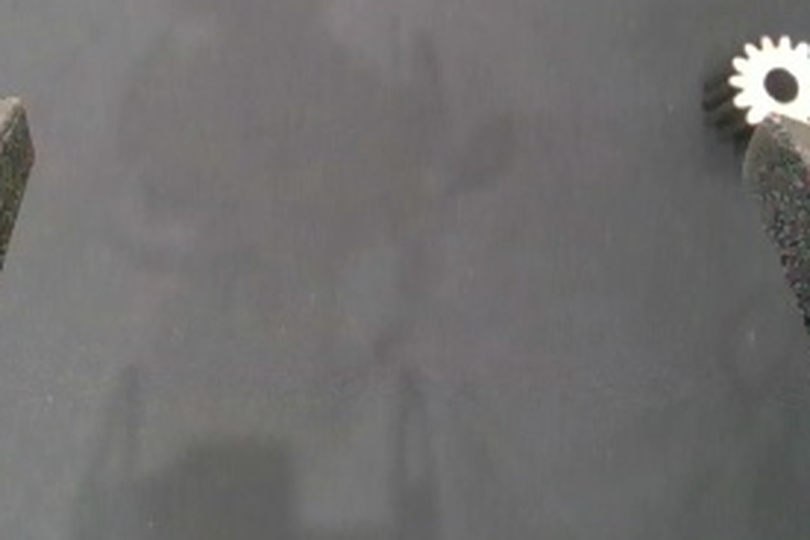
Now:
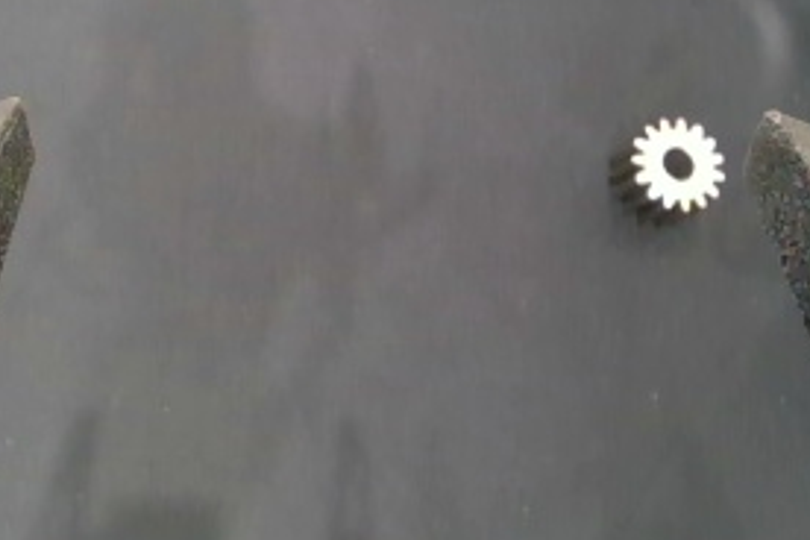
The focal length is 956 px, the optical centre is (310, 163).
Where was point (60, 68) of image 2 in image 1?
out of view
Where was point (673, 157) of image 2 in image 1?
[775, 78]
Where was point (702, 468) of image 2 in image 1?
[803, 412]
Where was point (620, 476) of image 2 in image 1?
[712, 420]
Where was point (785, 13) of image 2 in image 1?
out of view
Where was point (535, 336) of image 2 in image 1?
[621, 270]
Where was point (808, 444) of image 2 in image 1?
out of view
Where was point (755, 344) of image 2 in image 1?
out of view
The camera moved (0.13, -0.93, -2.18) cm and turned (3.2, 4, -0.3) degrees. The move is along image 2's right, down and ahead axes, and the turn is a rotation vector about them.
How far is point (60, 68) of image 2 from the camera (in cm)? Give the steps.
Match in image 1: out of view, so can't triangulate
Estimated depth ≈ 41.3 cm
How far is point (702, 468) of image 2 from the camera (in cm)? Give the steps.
Match in image 1: (803, 412)
Lens distortion: small
Without the rotation = (803, 412) rotated by (-3.2, -4, 0.3) degrees = (727, 463)
Disparity in x = 727 - 702 = 25 px
Pixels from centre = 727 - 310 = 417 px
Depth = (focal length · move right - pixels from centre · move ahead) / disparity = (956 · 0.13 - 417 · (-2.18)) / 25 = (124.28 - (-909.06)) / 25 = 1033.34 / 25 = 41.3 cm
